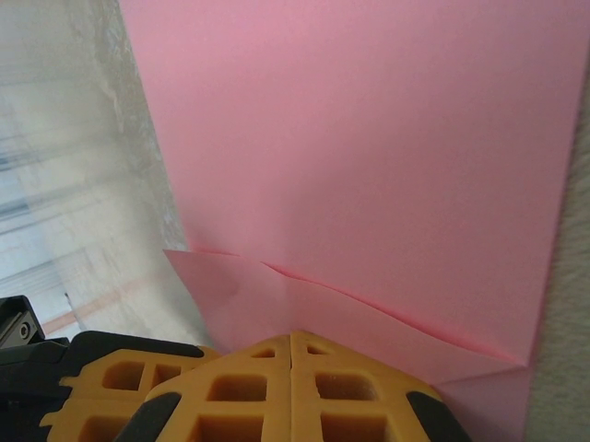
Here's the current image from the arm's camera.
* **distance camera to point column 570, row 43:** 3.4 cm.
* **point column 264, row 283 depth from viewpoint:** 9.2 cm.
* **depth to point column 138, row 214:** 15.2 cm.
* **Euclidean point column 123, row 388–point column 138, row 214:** 7.1 cm.
